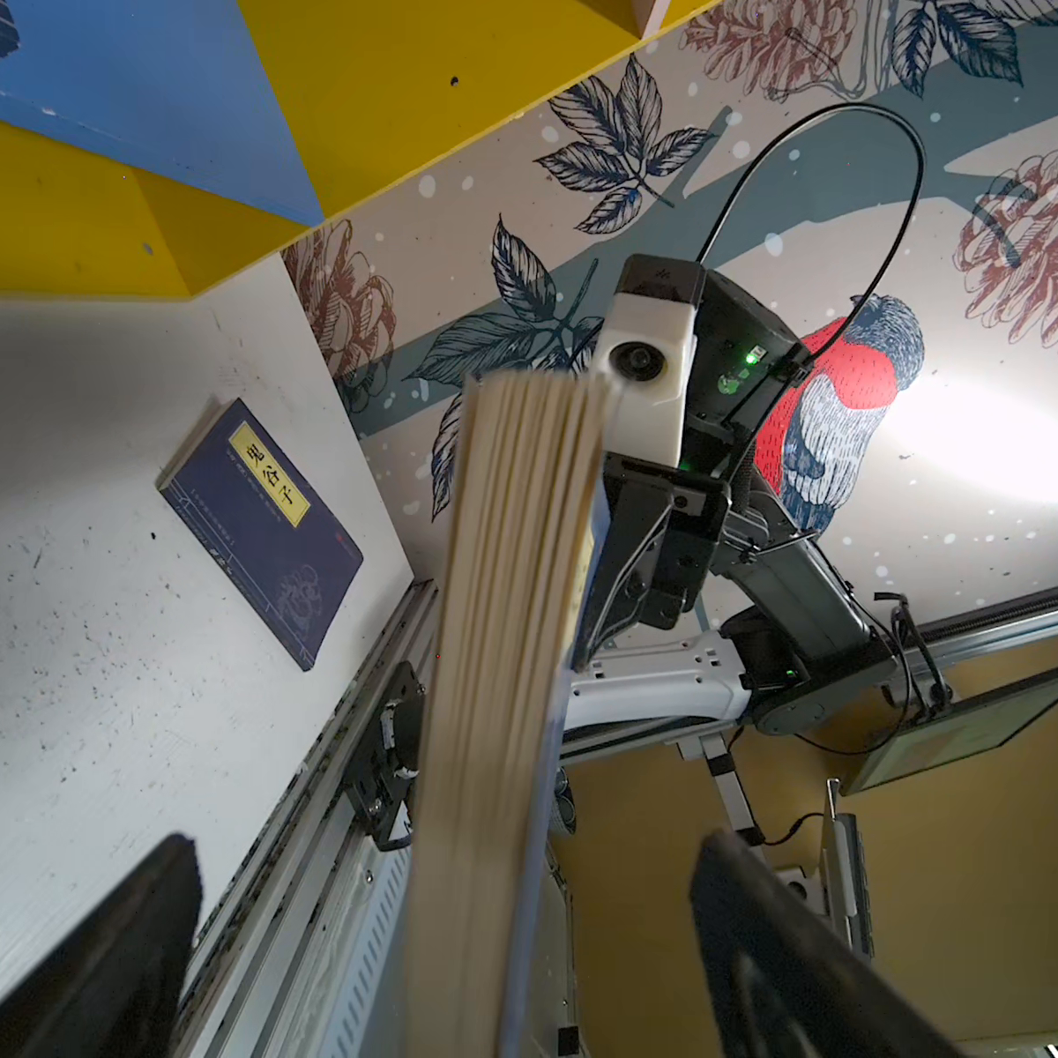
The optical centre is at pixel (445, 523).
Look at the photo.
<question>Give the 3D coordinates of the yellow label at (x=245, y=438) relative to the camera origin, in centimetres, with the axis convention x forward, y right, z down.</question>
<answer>(50.0, -16.8, -6.1)</answer>
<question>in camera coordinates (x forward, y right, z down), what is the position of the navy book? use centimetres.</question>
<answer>(47.3, -16.3, -1.6)</answer>
